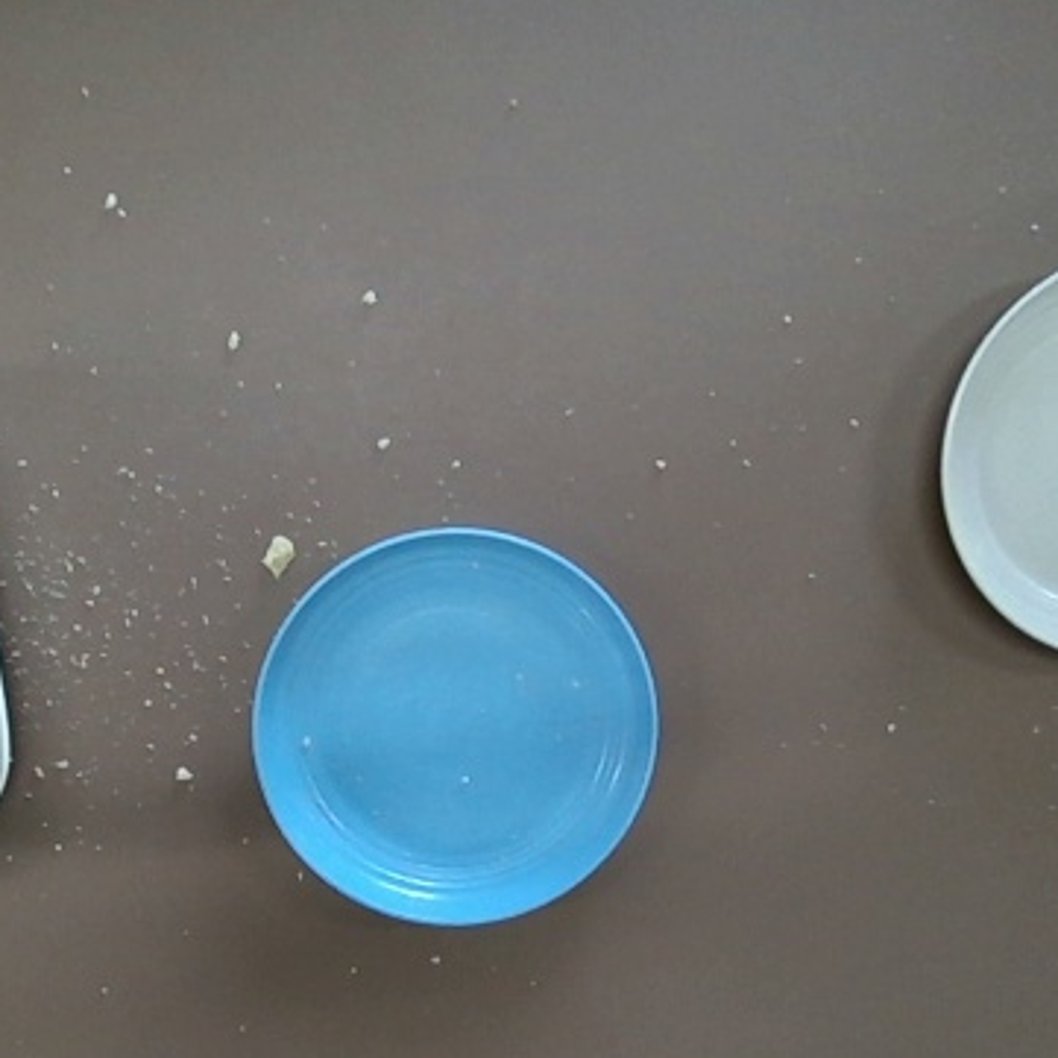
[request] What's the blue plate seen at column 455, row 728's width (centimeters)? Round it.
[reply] 20
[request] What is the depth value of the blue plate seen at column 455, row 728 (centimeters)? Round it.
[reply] 58
